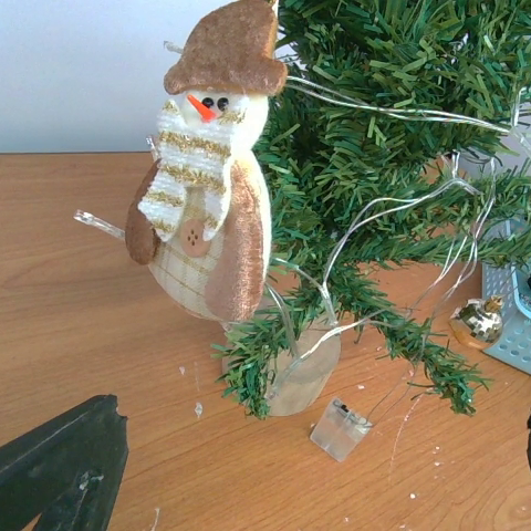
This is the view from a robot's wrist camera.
Question: If only the gripper can be moved, which way, right or left, should it go in the camera image to line up with the tree?
Answer: Right

Question: If this photo were flipped left to right, which half would the tree appear in, right or left?
Answer: Left

Question: If the right side of the image is trimmed away right up to the gripper, is the snowman removed?
Answer: No

